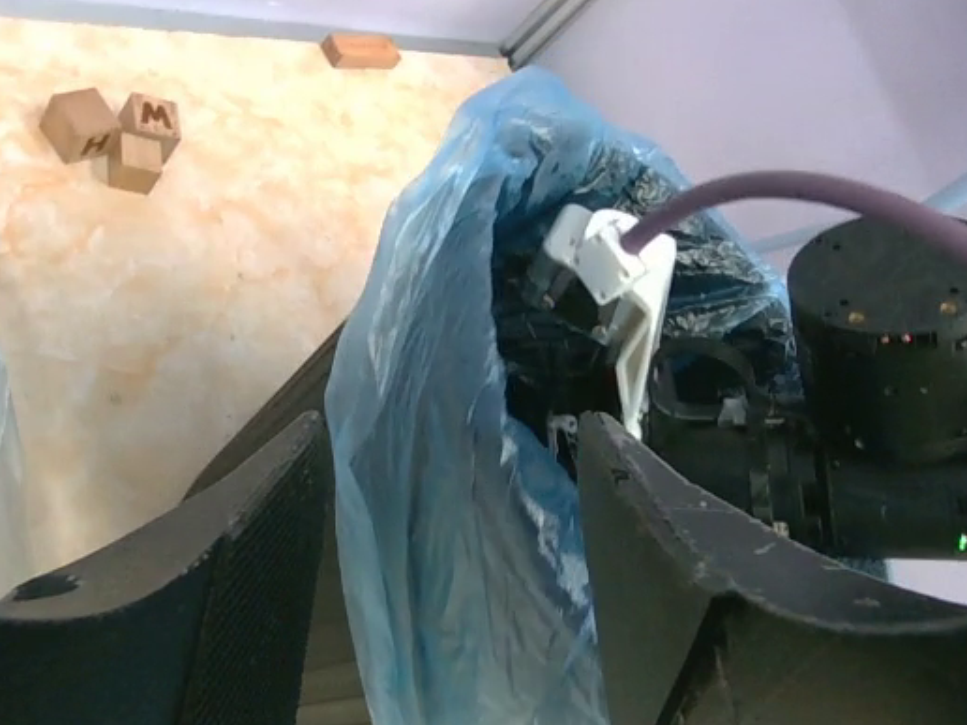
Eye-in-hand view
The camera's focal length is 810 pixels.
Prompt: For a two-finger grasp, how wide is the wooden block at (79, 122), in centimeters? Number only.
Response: 4.2

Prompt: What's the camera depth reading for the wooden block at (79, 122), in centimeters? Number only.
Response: 47.5

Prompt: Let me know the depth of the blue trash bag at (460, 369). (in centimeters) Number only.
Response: 20.6

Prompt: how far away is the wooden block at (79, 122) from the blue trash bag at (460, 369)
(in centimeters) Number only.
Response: 37.3

